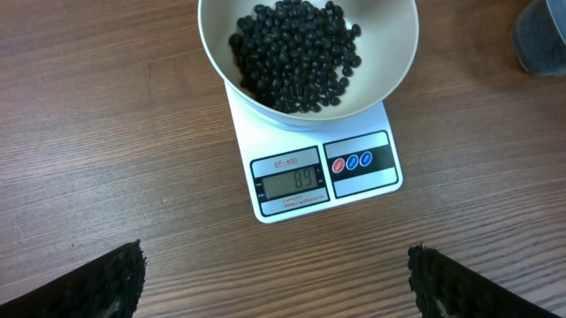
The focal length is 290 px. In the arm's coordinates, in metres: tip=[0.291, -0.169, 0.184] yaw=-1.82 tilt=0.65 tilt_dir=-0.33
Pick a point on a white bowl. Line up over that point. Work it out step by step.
White bowl: pixel (386, 18)
Spot straight below the gripper: (271, 231)
Offset right in the image ≈ 0.096 m
Offset up in the image ≈ 0.186 m
Image right, in the arm's axes = (cos(yaw), sin(yaw)) = (cos(-1.82), sin(-1.82)) = (-0.247, -0.969)
Image up, in the arm's axes = (-sin(yaw), cos(yaw)) = (0.969, -0.247)
Move = offset right × image right + offset up × image up = 0.096 × (-0.247, -0.969) + 0.186 × (0.969, -0.247) = (0.157, -0.139) m
Goal = tip + move = (0.291, -0.169) + (0.157, -0.139) = (0.448, -0.308) m
Distance to move = √(0.157² + (-0.139)²) = 0.210 m
Lined up before the move (within 0.02 m)? 0.210 ≥ 0.02, so no
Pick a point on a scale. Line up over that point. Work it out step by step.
Scale: pixel (327, 167)
Spot straight below the gripper: (271, 231)
Offset right in the image ≈ 0.052 m
Offset up in the image ≈ 0.062 m
Image right, in the arm's axes = (cos(yaw), sin(yaw)) = (cos(-1.82), sin(-1.82)) = (-0.247, -0.969)
Image up, in the arm's axes = (-sin(yaw), cos(yaw)) = (0.969, -0.247)
Move = offset right × image right + offset up × image up = 0.052 × (-0.247, -0.969) + 0.062 × (0.969, -0.247) = (0.047, -0.066) m
Goal = tip + move = (0.291, -0.169) + (0.047, -0.066) = (0.338, -0.235) m
Distance to move = √(0.047² + (-0.066)²) = 0.081 m
Lined up before the move (within 0.02 m)? 0.081 ≥ 0.02, so no
